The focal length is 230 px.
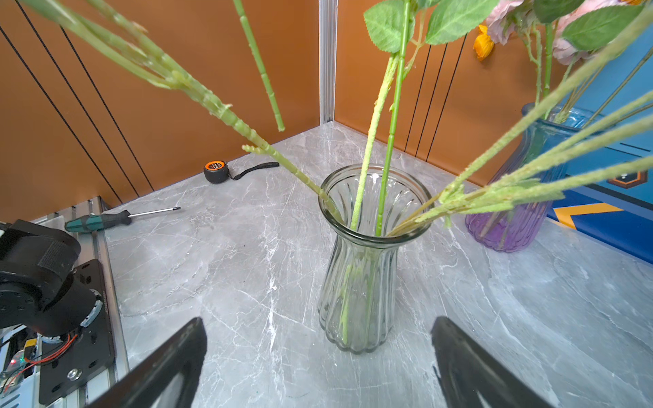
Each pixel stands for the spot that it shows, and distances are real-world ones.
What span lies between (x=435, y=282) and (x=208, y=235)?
42.3cm

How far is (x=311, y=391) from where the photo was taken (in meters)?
0.275

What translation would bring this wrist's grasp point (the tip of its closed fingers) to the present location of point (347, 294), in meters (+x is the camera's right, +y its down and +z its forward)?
(0.032, 0.046, 0.147)

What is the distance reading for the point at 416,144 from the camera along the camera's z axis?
685mm

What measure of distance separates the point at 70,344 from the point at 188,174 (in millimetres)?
444

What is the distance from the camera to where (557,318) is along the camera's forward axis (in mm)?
332

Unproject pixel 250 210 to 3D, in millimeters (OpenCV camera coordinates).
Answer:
(-150, 29, 505)

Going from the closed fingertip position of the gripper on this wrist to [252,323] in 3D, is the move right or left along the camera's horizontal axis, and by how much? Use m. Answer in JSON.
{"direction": "left", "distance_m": 0.094}

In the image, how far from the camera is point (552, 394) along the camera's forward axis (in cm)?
26.9

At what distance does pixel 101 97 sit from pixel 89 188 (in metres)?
0.203

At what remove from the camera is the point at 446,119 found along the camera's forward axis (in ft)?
1.942

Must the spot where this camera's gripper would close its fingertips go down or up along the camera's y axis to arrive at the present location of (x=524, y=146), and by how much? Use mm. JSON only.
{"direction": "up", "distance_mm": 122}

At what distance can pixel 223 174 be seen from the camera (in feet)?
1.880

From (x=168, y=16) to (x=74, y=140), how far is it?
0.316m

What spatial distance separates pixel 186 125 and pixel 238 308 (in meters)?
0.483

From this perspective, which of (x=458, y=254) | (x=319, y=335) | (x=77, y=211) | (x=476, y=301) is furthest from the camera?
(x=77, y=211)

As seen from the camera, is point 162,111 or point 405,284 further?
point 162,111

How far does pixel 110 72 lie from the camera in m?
0.473

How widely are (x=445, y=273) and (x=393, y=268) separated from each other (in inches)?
8.59

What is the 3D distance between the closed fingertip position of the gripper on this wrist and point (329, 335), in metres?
0.237

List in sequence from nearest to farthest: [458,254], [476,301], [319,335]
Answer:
[319,335] < [476,301] < [458,254]

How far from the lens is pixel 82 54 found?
17.24 inches

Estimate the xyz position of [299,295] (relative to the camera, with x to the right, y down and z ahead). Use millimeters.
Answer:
(-30, 146, 363)

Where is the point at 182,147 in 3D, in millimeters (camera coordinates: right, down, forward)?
(-371, -127, 626)

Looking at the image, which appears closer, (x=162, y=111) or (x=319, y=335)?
(x=319, y=335)

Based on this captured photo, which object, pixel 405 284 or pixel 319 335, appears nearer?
pixel 319 335

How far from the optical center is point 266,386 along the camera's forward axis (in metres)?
0.278
